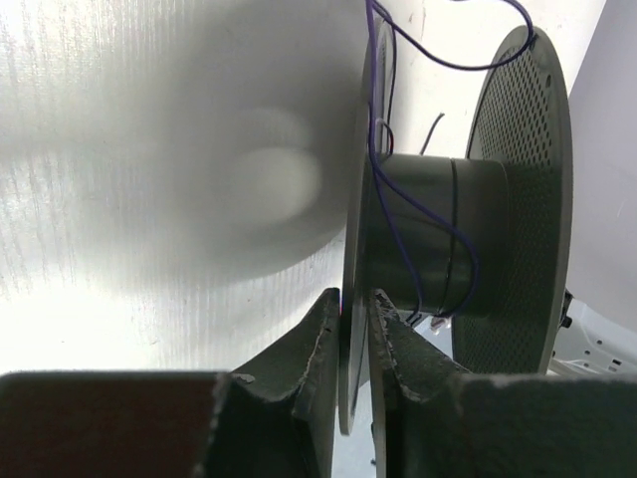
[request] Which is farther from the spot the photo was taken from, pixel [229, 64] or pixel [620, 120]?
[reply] Pixel [620, 120]
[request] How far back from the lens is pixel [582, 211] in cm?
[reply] 70.3 cm
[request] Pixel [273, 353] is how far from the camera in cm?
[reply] 8.8 cm
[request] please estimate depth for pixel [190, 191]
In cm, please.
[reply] 20.6 cm
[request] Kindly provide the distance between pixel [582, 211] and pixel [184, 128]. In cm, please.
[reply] 72.6 cm
